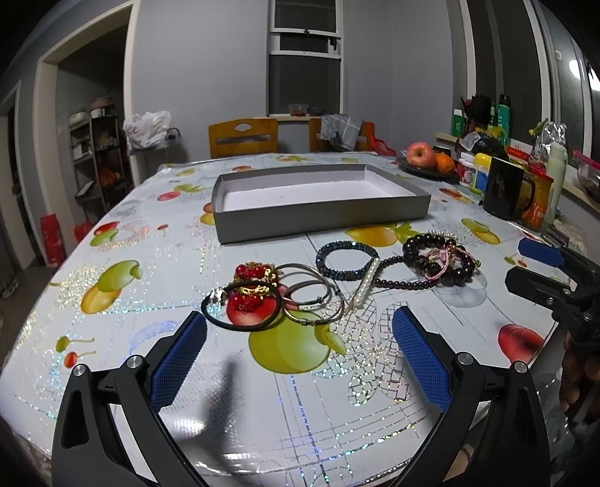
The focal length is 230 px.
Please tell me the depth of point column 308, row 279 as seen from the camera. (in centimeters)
Approximately 19.4 centimeters.
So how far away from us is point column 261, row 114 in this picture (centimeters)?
Estimated at 127.0 centimeters.
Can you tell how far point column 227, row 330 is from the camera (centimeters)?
It's about 14.4 centimeters away.
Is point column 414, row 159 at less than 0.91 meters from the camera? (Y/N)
Y
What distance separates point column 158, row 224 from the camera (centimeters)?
Roughly 28.8 centimeters from the viewpoint.
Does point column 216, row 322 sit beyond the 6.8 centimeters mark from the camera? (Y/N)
Y
